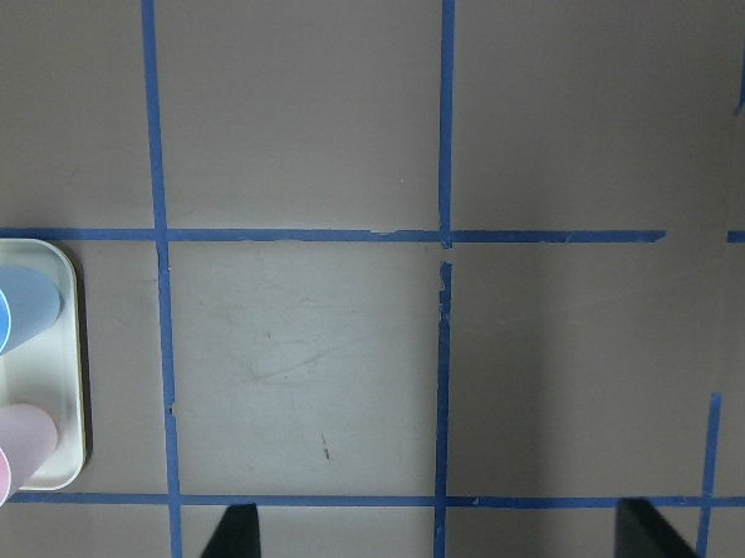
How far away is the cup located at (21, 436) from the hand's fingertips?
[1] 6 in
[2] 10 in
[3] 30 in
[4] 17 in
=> 4
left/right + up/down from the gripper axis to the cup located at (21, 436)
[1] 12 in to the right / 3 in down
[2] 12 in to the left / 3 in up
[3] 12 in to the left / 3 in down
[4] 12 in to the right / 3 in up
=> 3
